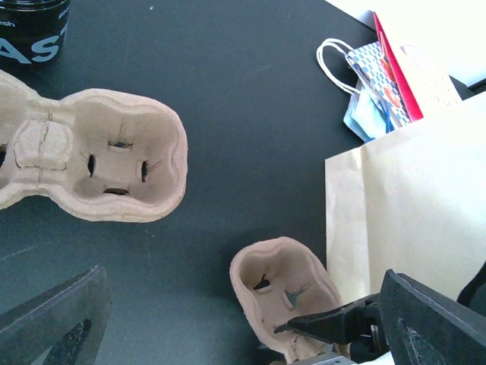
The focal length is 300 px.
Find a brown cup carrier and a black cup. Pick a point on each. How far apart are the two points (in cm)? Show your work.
Brown cup carrier: at (103, 152), depth ≈ 26.9 cm
Black cup: at (33, 24), depth ≈ 21.4 cm
Gap across the image ≈ 9.0 cm
Depth gap = 26.9 - 21.4 = 5.5 cm
Distance = √(gap across the image² + depth gap²) = √(9.0² + 5.5²) = 10.5 cm
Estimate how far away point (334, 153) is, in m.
0.44
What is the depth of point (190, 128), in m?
0.34
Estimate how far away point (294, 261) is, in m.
0.30
